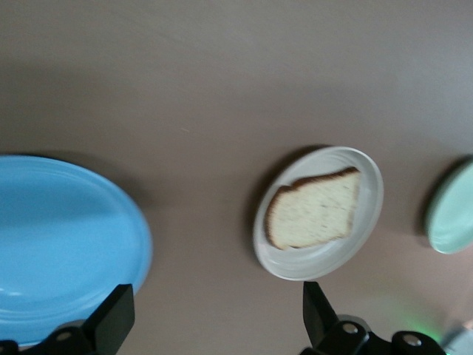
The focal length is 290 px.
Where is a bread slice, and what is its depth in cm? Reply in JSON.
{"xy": [311, 212], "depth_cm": 37.5}
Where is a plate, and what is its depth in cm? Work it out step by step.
Position in the image: (304, 264)
Endpoints: (264, 267), (372, 159)
Apparent size = sqrt((372 - 264)^2 + (267 - 159)^2) = 153 px
True size: about 19.8 cm
Distance from the camera = focal length * true size / apparent size = 290 * 19.8 / 153 = 37.5 cm
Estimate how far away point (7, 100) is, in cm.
22.7
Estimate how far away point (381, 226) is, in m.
0.479
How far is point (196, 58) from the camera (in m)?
0.270
